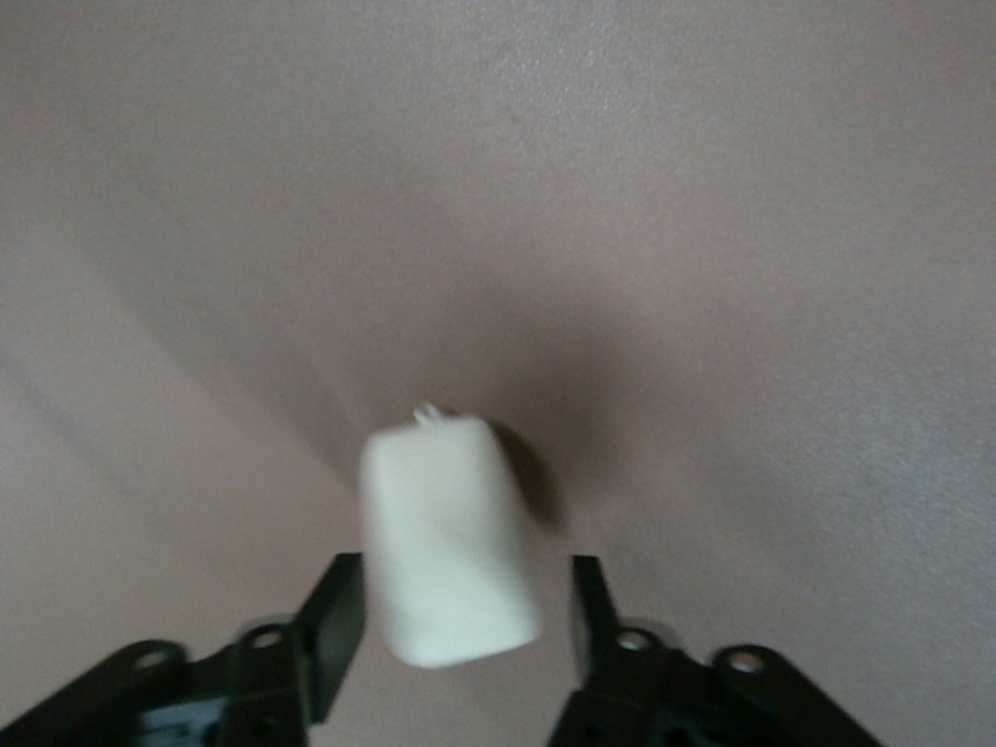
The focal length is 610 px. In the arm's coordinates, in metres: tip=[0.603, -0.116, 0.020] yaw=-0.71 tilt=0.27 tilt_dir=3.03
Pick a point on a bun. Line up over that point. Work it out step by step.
Bun: pixel (447, 539)
Going straight down, the gripper lands at: (465, 608)
Offset right in the picture ≈ -0.002 m
Offset up in the picture ≈ 0.024 m
Picture right, in the arm's axes = (cos(yaw), sin(yaw)) = (cos(-0.71), sin(-0.71)) = (0.758, -0.652)
Picture up, in the arm's axes = (-sin(yaw), cos(yaw)) = (0.652, 0.758)
Move = offset right × picture right + offset up × picture up = -0.002 × (0.758, -0.652) + 0.024 × (0.652, 0.758) = (0.014, 0.019) m
Target = tip + move = (0.603, -0.116) + (0.014, 0.019) = (0.617, -0.097) m
Distance to move = √(0.014² + 0.019²) = 0.024 m
Lined up already (within 0.02 m)? 0.024 ≥ 0.02, so no
